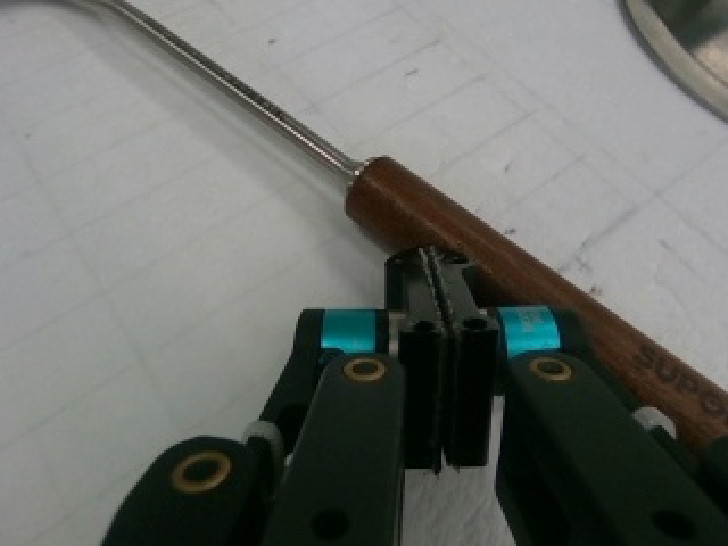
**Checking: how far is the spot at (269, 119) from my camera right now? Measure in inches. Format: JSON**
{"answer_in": 5.3}

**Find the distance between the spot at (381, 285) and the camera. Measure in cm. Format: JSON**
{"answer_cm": 11.4}

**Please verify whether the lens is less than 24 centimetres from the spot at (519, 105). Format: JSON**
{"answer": true}

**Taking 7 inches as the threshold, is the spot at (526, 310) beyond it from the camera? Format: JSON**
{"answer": false}

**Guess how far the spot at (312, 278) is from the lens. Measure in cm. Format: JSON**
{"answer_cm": 11.5}

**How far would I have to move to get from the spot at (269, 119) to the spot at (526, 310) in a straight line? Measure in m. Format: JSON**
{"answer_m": 0.090}

